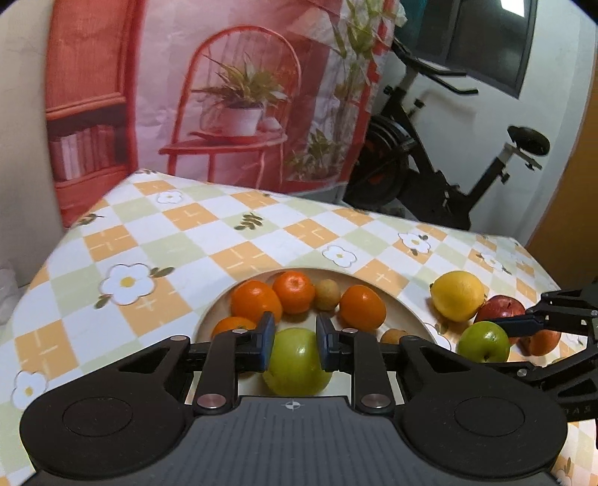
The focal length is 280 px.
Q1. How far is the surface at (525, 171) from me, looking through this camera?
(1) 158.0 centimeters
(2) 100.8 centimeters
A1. (2) 100.8 centimeters

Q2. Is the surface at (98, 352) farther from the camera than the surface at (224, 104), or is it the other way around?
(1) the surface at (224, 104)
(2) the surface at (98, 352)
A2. (1) the surface at (224, 104)

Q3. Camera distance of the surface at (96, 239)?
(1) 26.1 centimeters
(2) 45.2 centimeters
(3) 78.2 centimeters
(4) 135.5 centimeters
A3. (1) 26.1 centimeters

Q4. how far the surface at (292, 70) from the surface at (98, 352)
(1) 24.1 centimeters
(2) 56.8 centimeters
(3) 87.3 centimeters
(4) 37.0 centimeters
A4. (3) 87.3 centimeters

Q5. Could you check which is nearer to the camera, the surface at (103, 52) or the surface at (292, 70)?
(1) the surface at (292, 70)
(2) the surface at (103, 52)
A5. (2) the surface at (103, 52)

